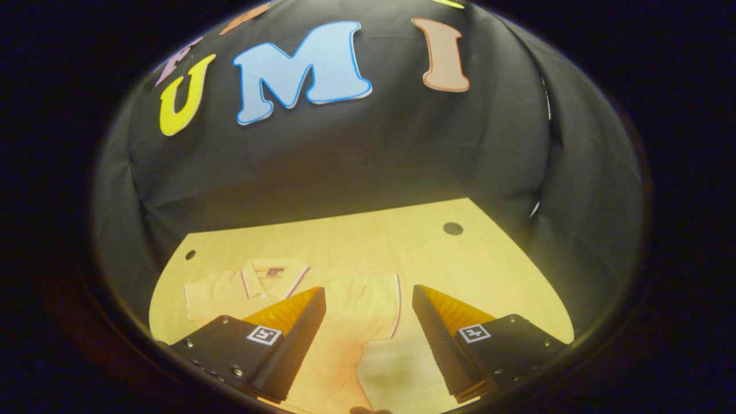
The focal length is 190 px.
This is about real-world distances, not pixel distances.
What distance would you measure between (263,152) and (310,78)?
9.74 inches

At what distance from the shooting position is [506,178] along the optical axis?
448 mm

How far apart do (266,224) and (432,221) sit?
0.52 m

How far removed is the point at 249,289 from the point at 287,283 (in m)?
0.10

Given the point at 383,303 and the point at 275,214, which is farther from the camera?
the point at 275,214

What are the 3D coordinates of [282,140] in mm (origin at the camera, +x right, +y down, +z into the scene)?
(-221, -205, 396)

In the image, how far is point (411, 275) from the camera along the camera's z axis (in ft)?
1.13

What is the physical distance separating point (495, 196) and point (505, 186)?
51mm

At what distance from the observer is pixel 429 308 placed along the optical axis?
10.4 cm

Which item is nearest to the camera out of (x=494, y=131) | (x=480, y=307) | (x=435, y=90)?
(x=480, y=307)

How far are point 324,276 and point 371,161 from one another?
0.34 m

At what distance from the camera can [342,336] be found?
0.756 feet

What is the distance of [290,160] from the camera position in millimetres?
434

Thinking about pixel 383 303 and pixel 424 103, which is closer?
pixel 383 303

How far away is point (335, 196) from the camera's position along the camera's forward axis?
52.4 centimetres

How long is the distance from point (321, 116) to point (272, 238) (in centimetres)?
40.3

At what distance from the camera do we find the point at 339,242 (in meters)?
0.46

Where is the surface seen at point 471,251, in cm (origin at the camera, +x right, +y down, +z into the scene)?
(23.8, 10.5, 37.2)

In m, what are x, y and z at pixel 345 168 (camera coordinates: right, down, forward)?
(-0.063, -0.128, 0.471)

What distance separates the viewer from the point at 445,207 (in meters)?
0.54

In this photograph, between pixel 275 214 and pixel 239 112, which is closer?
pixel 239 112

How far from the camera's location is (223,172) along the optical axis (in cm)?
41.1

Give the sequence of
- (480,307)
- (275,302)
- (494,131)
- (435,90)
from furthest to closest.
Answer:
1. (494,131)
2. (435,90)
3. (275,302)
4. (480,307)
